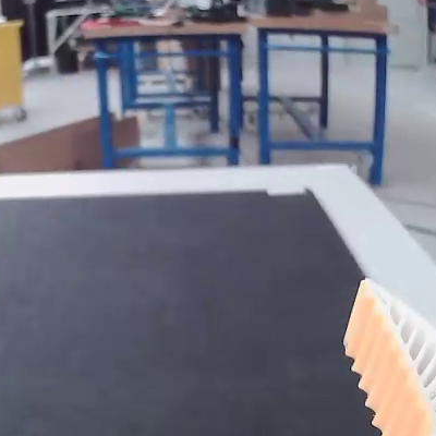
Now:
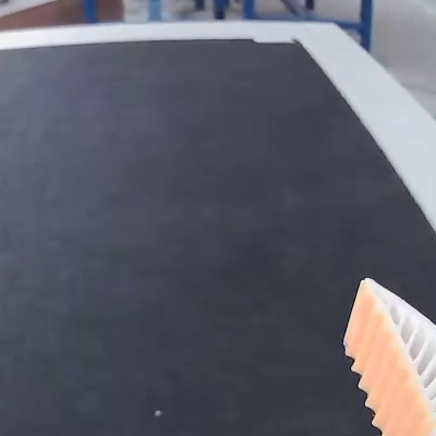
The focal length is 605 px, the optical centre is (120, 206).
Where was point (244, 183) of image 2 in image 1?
[251, 356]
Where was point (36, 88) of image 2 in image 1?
[54, 246]
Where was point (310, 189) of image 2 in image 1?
[312, 359]
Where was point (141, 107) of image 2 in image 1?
[155, 272]
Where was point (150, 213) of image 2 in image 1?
[162, 388]
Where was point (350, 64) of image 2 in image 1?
[359, 214]
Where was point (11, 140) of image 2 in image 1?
[30, 304]
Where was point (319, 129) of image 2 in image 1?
[325, 292]
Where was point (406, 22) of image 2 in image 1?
[418, 134]
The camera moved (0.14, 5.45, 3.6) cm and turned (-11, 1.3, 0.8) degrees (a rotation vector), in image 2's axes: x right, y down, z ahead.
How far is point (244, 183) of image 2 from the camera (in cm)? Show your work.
Same point in image 1: (251, 356)
Lens distortion: too large to triangulate
Estimated depth ≈ 53.2 cm
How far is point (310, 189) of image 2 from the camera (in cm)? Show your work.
Same point in image 1: (312, 359)
Lens distortion: too large to triangulate
Estimated depth ≈ 51.9 cm
